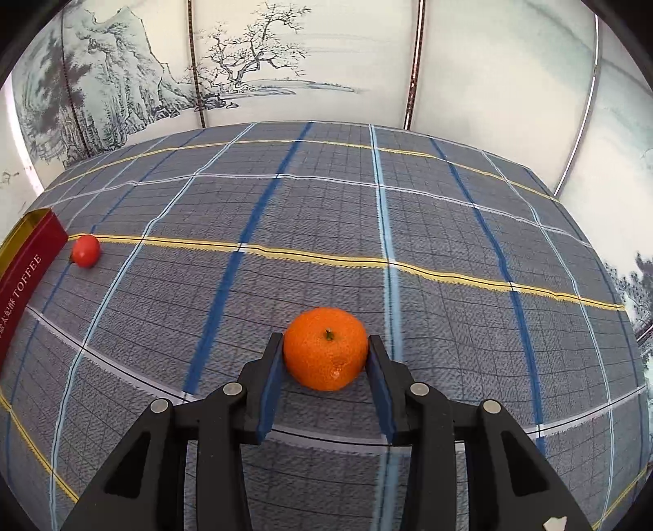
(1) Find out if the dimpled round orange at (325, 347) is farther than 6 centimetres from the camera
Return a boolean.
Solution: true
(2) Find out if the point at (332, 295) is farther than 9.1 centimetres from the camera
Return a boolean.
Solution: true
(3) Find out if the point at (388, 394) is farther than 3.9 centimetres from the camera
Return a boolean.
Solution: true
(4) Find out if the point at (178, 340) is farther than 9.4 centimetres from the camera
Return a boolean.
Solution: true
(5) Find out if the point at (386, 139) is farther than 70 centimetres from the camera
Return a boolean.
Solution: false
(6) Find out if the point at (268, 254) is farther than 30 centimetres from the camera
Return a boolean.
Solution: false
